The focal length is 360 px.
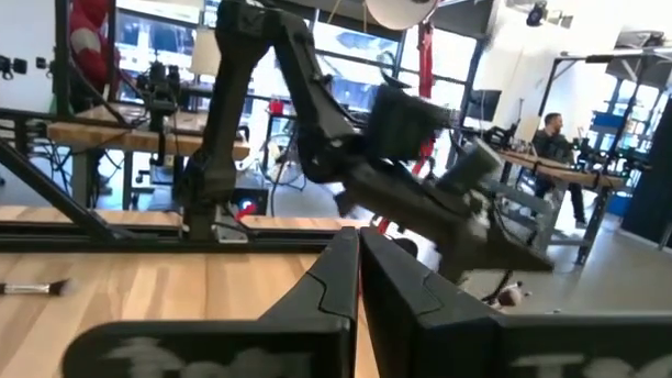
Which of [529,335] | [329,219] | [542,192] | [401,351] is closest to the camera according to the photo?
[529,335]

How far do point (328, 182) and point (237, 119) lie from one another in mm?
237

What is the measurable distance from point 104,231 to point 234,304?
250 mm

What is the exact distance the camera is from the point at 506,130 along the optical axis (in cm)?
360.6

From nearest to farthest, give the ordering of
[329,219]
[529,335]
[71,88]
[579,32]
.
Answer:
1. [529,335]
2. [329,219]
3. [71,88]
4. [579,32]

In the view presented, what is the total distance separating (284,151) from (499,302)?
3536 mm

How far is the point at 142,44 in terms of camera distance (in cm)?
369.0

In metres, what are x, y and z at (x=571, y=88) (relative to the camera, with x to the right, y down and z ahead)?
(2.434, -1.039, 3.679)

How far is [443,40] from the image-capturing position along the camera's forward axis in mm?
5024

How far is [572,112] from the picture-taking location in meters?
3.717

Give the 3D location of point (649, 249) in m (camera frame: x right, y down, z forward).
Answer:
(3.409, 0.662, 3.908)

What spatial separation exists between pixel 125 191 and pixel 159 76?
3.713 ft

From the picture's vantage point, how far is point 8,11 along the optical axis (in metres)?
2.251

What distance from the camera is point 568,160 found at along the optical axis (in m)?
3.173

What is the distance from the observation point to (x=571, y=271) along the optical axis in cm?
300.3

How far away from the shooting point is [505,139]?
3.634 metres

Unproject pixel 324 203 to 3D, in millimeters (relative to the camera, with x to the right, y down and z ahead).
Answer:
(-119, 147, 3631)

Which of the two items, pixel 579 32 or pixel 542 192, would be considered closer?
pixel 542 192

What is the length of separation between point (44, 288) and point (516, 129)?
12.127ft

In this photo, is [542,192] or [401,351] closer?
[401,351]

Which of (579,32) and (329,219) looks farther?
(579,32)

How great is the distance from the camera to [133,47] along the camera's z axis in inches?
144.75

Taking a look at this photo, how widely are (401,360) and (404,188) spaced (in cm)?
30.1
